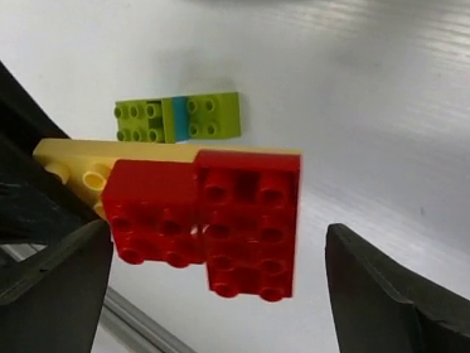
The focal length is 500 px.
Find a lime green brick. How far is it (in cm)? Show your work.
Pixel: (214, 114)
Opposite edges: (189, 117), (240, 114)
Apparent size = √((240 − 189)² + (117 − 114)²) = 51 px
True size ≈ 3.5 cm
Depth = focal length × true size ÷ apparent size = 500 × 3.5 ÷ 51 = 34.3 cm
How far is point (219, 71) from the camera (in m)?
0.351
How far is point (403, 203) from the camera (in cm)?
28.4
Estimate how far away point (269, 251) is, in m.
0.158
